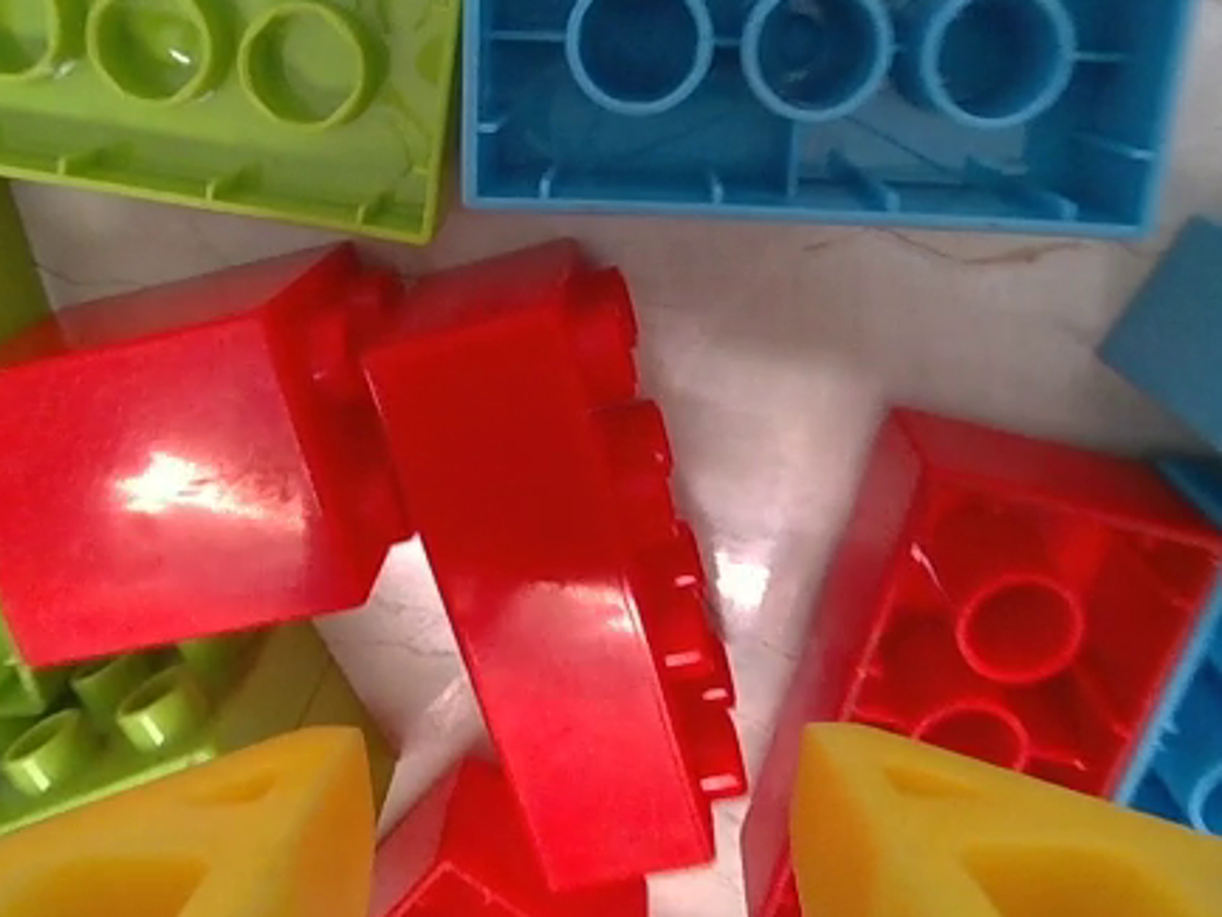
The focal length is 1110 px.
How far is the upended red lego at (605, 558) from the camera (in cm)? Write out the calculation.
Real size ≈ 2.5 cm
Endpoints: (448, 602), (690, 535)
Apparent size = √((690 − 448)² + (602 − 535)²) = 251 px
Depth = focal length × real size ÷ apparent size = 1110 × 2.5 ÷ 251 = 11.1 cm
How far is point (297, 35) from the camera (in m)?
0.12
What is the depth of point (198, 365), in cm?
10.3
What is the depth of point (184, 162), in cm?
12.2
